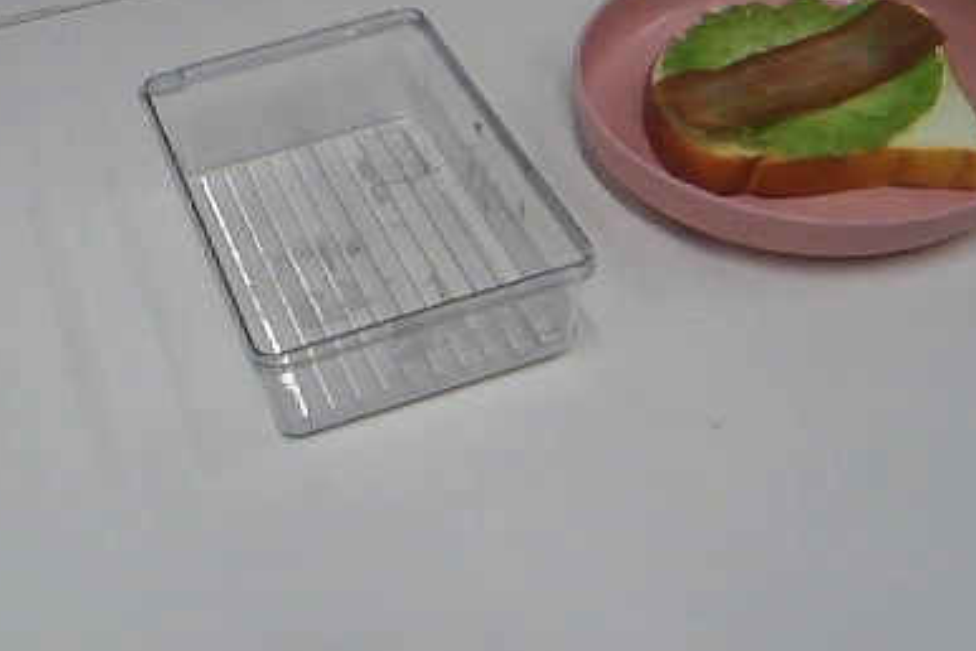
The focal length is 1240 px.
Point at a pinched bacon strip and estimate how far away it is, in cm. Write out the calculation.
Location: (808, 74)
Edges: (678, 117), (934, 23)
Apparent size = sqrt((934 - 678)^2 + (117 - 23)^2) = 273 px
Physical size: about 12.4 cm
Depth = focal length * physical size / apparent size = 1240 * 12.4 / 273 = 56.3 cm
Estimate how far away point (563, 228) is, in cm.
47.0
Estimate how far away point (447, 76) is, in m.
0.540
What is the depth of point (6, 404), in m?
0.494
